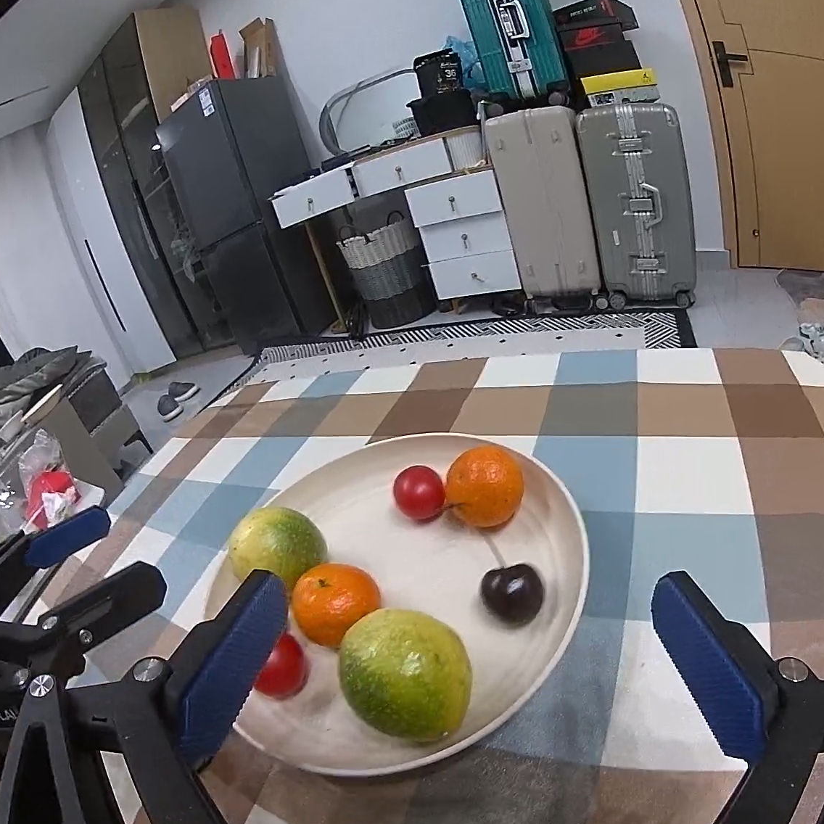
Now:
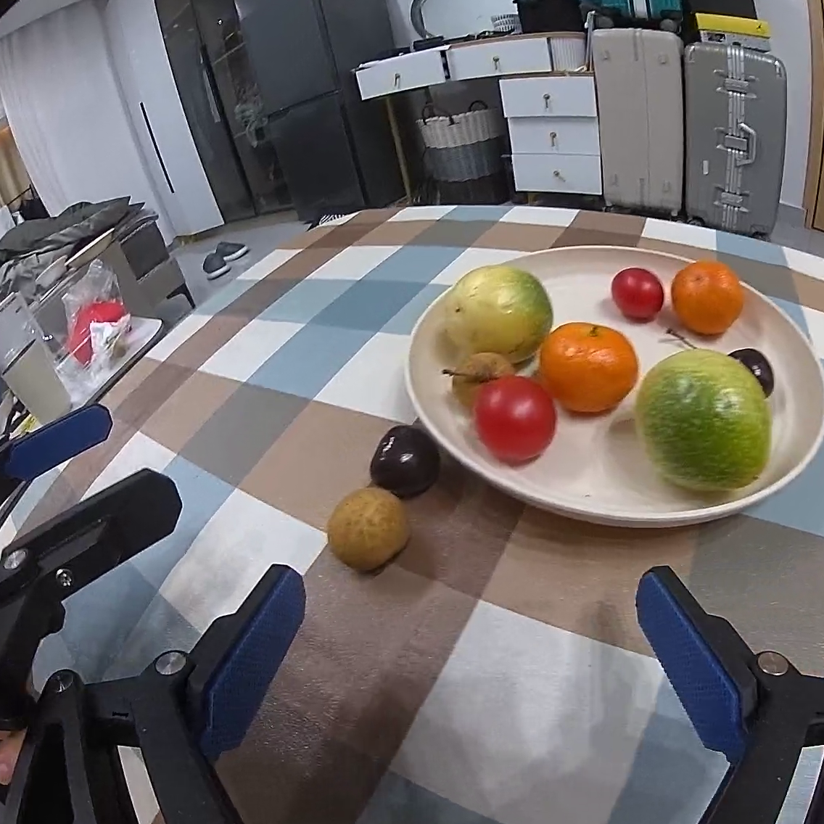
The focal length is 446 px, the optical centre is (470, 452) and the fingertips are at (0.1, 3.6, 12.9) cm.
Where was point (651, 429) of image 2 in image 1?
[350, 690]
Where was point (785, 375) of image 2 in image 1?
[564, 570]
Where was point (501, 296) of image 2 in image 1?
[263, 540]
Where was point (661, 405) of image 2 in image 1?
[353, 671]
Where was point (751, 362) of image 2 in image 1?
[508, 578]
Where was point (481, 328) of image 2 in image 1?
[254, 568]
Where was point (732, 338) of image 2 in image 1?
[520, 523]
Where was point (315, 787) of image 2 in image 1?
out of view
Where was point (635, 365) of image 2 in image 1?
[376, 600]
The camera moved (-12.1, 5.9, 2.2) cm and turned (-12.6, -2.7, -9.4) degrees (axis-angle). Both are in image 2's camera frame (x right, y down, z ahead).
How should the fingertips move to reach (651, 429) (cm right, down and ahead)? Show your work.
Same point in image 1: (350, 690)
Lens distortion: too large to triangulate
Depth ≈ 15.4 cm
Right of the camera ≈ 6.6 cm
Down from the camera ≈ -0.8 cm
Offset = (right, down, depth) - fingertips = (6.6, -0.8, 15.4) - (0.1, 3.6, 12.9) = (6.5, -4.4, 2.5) cm
Is that point where the fingertips would close? no
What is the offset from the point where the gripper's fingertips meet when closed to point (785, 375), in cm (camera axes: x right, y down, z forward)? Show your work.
Same point in image 1: (564, 570)
Lens distortion: too large to triangulate
Depth ≈ 19.7 cm
Right of the camera ≈ 17.2 cm
Down from the camera ≈ -4.2 cm
Offset = (right, down, depth) - fingertips = (17.2, -4.2, 19.7) - (0.1, 3.6, 12.9) = (17.1, -7.8, 6.8) cm
Is that point where the fingertips would close? no
